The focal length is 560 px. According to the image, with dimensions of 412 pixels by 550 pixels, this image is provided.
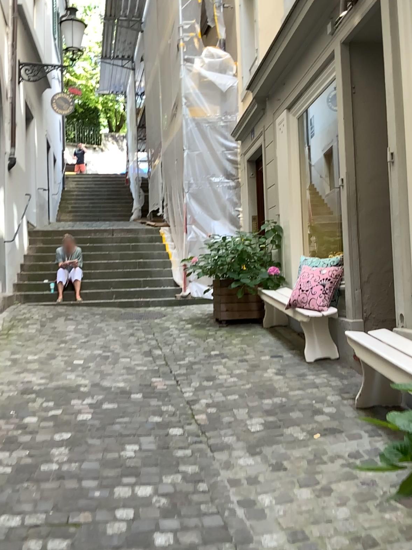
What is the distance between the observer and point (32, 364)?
16.2 feet

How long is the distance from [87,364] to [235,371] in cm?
132

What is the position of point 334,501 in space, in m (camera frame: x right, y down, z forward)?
(0.57, 1.00, 2.52)

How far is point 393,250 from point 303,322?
1.26 meters

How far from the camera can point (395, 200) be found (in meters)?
3.64

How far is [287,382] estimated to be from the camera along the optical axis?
14.0 ft

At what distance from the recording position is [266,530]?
91.7 inches

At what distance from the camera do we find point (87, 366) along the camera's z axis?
16.0 feet

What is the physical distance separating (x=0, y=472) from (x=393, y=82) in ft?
10.7

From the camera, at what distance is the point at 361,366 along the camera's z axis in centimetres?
383

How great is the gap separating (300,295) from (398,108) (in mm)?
1775

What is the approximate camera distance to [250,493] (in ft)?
8.66

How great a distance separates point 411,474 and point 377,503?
3.27ft

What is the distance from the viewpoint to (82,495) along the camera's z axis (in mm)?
2573

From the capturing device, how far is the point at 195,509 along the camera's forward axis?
98.4 inches

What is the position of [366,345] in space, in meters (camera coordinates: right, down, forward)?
(0.97, 0.43, 3.43)

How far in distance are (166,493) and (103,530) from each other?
1.36ft

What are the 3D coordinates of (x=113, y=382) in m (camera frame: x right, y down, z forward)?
(-0.72, 0.84, 4.42)
